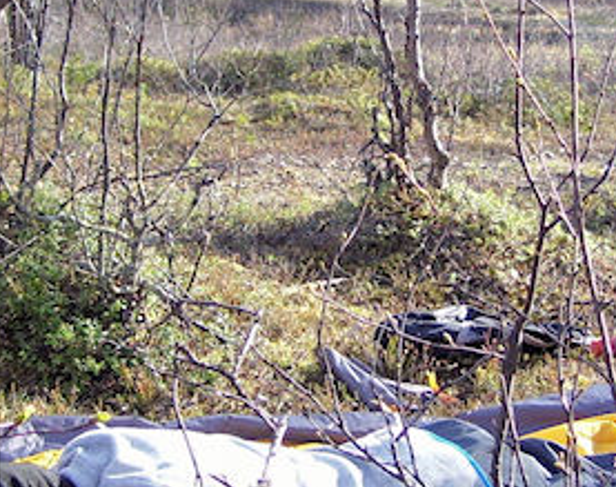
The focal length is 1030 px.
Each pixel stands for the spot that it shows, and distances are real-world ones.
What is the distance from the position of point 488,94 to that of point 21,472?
12.8 metres

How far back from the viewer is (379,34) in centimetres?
703

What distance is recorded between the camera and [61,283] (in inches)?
217

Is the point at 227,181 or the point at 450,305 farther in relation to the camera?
the point at 227,181

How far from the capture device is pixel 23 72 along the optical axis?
7.12m

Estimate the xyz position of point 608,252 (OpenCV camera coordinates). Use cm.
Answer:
(221, 6, 745)

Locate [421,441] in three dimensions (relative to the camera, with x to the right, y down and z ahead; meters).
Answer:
(0.43, 0.75, 3.86)

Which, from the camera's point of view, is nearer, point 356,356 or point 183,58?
point 356,356

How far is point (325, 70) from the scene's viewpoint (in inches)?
706

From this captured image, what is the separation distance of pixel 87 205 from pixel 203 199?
287 cm

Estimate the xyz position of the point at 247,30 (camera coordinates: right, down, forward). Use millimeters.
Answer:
(-1383, -4982, 24560)

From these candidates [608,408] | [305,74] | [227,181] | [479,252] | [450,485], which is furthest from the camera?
[305,74]

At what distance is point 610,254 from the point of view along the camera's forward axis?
7416 millimetres

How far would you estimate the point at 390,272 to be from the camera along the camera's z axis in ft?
23.3

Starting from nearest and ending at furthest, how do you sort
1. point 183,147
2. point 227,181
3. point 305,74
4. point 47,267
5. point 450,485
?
point 450,485
point 47,267
point 227,181
point 183,147
point 305,74

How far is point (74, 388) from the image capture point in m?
5.11

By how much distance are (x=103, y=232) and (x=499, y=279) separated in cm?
268

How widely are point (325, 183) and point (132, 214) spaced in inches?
178

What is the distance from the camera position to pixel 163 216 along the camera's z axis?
5.81m

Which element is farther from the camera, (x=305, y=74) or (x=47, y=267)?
(x=305, y=74)

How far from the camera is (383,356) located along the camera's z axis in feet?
18.3

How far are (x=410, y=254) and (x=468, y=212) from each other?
0.51 metres

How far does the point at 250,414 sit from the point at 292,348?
1.05m
